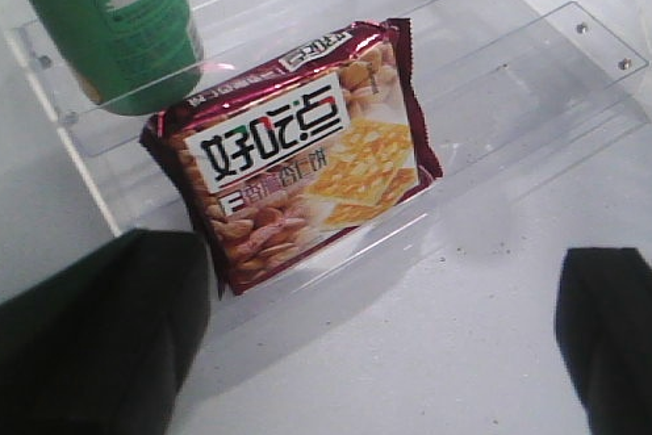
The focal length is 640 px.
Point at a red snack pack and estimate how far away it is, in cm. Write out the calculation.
Location: (289, 154)
Edge pixels: (188, 209), (413, 91)
Apparent size = sqrt((413 - 188)^2 + (209 - 91)^2) = 254 px
True size ≈ 13.6 cm
Depth = focal length * true size / apparent size = 640 * 13.6 / 254 = 34.3 cm
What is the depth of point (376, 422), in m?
0.345
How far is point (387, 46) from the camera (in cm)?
33.8
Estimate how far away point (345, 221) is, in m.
0.381
